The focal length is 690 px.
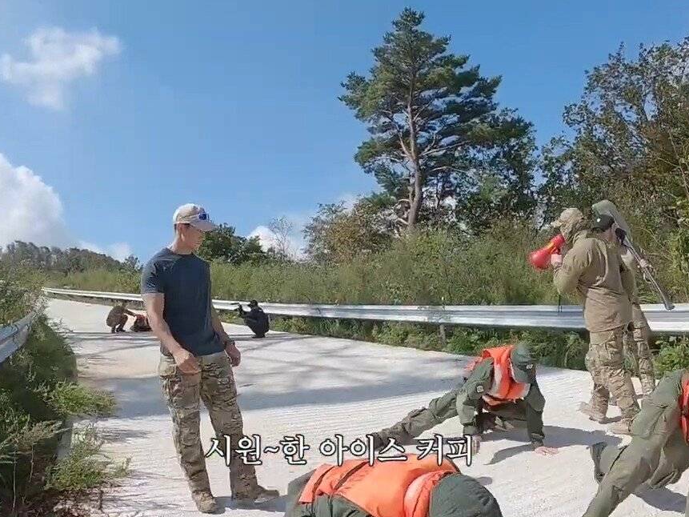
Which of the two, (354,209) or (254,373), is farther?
(354,209)

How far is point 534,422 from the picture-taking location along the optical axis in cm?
504

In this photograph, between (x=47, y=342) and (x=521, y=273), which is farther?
(x=521, y=273)

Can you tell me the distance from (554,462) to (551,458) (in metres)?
0.07

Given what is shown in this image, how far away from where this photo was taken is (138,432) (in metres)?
6.28

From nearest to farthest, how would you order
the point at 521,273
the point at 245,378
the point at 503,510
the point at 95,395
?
the point at 503,510, the point at 95,395, the point at 245,378, the point at 521,273

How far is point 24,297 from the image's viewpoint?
26.6 ft

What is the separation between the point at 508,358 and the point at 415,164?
28766mm

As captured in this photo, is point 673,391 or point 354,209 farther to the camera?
point 354,209

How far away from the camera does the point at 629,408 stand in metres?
5.27

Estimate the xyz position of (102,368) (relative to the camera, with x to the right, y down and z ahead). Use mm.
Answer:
(-3677, 1667, 10390)

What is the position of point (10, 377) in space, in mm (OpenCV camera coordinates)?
(-2940, 1046, 6030)

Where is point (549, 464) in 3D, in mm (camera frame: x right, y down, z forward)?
(1414, 1422, 4764)

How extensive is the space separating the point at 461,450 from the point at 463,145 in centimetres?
2884

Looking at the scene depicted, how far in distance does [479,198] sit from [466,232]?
16.9 metres

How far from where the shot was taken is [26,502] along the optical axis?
13.7 feet

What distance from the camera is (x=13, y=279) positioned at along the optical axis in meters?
8.22

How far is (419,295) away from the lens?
40.6 ft

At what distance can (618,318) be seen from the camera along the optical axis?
18.1ft

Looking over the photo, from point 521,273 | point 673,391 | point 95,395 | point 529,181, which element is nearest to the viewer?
point 673,391

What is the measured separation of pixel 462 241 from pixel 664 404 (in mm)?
10216

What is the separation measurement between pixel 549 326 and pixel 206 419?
4.67 meters

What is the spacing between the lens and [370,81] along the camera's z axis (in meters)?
34.0
